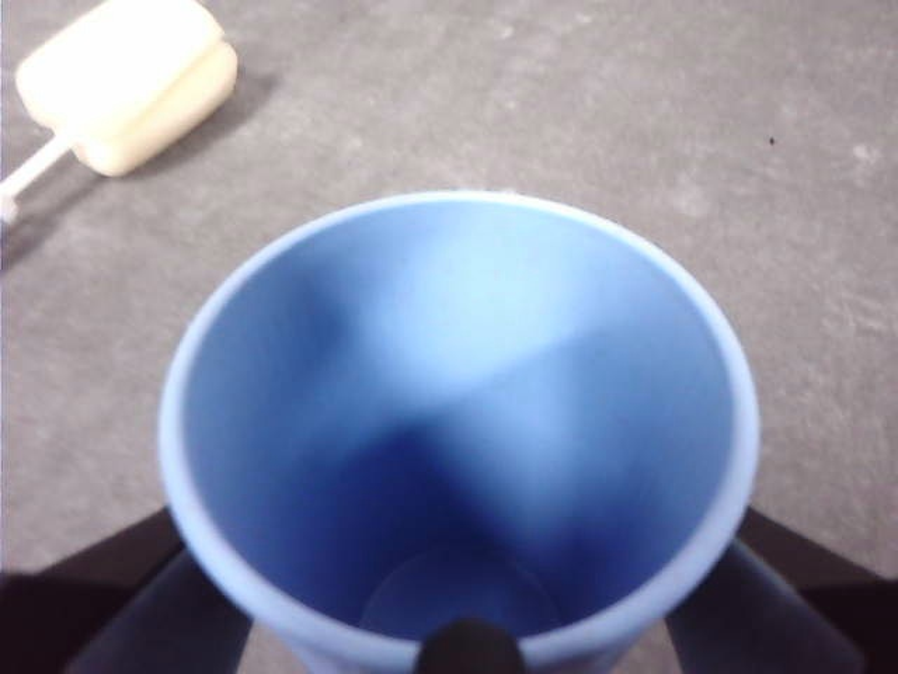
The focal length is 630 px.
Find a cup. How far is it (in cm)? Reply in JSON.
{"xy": [465, 421], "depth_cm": 13.5}
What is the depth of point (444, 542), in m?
0.159
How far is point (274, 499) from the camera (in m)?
0.104
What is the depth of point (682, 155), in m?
0.276
